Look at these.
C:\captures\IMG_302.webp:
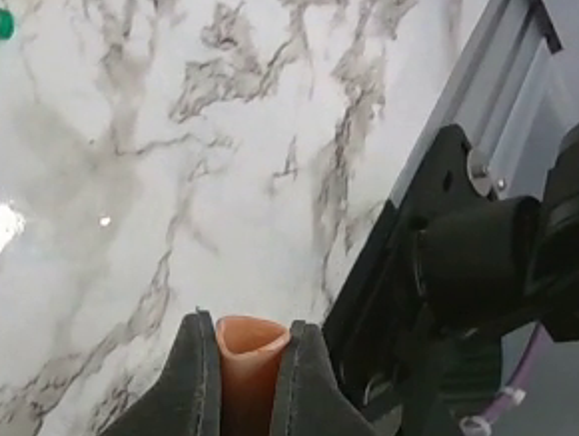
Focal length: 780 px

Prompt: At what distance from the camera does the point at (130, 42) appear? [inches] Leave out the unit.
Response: 11.3

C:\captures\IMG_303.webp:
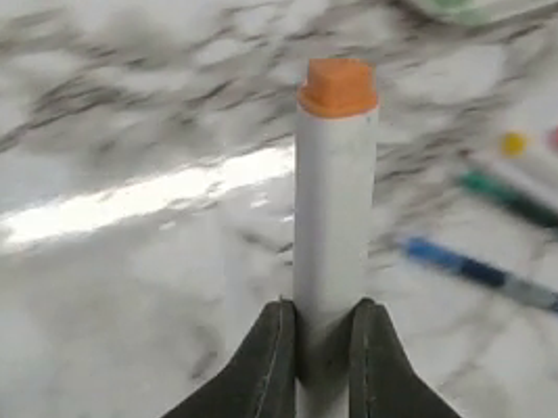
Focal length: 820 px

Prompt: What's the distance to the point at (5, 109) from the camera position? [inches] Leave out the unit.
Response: 11.3

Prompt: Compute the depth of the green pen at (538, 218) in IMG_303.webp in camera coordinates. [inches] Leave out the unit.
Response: 15.3

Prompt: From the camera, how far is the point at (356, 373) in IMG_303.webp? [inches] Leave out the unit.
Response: 4.2

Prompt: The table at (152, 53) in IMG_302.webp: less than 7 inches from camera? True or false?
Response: False.

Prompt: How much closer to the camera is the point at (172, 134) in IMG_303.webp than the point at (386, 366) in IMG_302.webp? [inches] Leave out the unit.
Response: 2.0

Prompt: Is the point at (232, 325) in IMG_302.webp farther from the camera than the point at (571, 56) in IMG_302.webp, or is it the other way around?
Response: point at (571, 56) in IMG_302.webp

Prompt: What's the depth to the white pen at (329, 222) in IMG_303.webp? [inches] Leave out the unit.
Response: 5.3

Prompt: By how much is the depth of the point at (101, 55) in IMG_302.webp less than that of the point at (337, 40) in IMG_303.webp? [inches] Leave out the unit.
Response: 3.2

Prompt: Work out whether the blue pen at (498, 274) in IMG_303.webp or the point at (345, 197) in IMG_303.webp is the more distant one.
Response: blue pen at (498, 274) in IMG_303.webp

